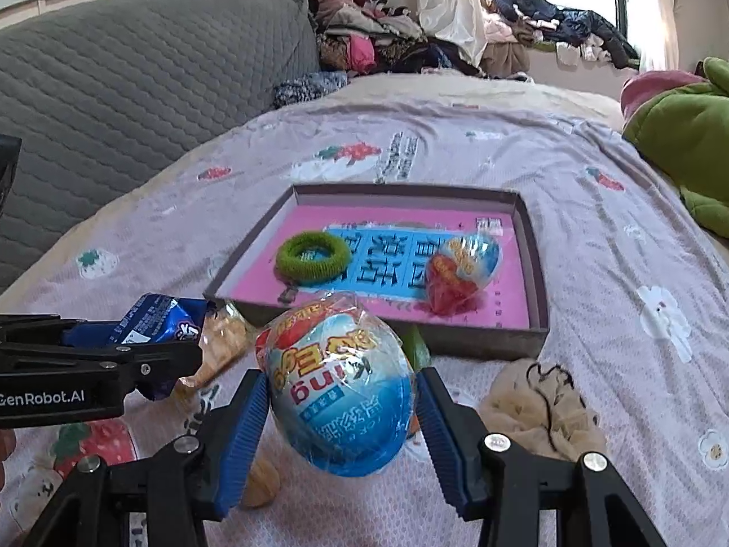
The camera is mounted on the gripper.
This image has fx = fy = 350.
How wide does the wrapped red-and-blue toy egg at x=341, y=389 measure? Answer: 0.048 metres.
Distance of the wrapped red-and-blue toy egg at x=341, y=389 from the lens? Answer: 0.101 metres.
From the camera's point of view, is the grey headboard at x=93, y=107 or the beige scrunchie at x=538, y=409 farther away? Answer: The grey headboard.
